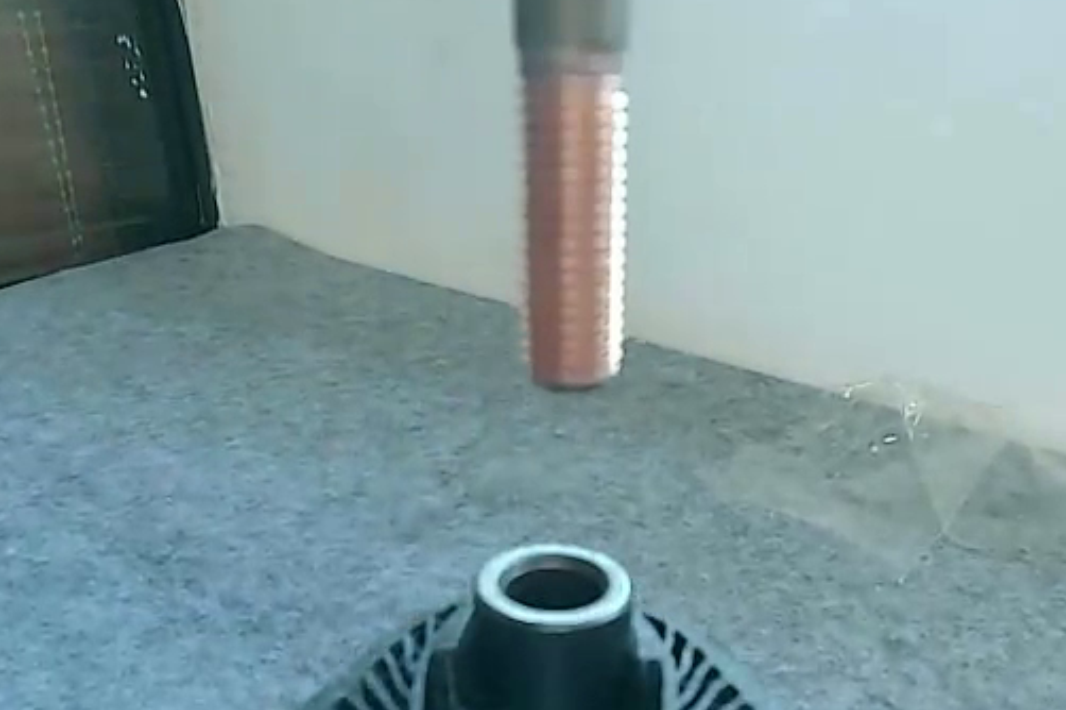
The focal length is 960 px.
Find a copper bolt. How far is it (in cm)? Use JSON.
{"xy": [574, 107], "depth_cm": 8.1}
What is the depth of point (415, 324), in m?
0.586
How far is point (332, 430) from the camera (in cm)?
46.4
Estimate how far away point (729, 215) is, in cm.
51.0
